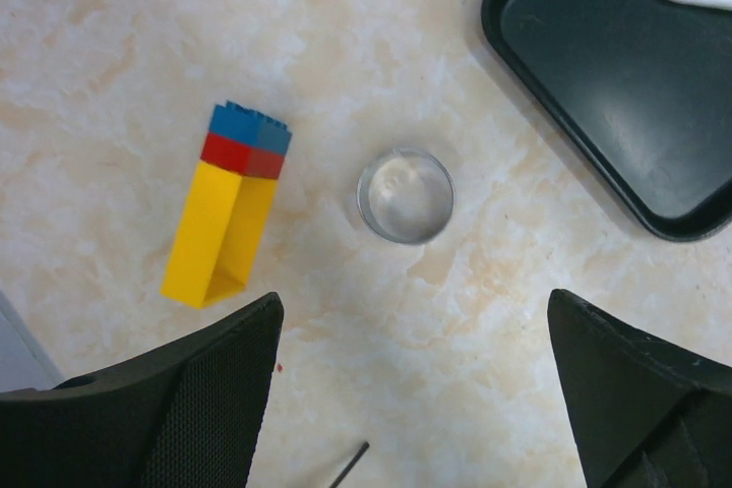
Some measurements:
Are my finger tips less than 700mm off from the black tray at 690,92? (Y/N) Y
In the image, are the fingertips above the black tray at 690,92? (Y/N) N
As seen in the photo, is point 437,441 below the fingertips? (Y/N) Y
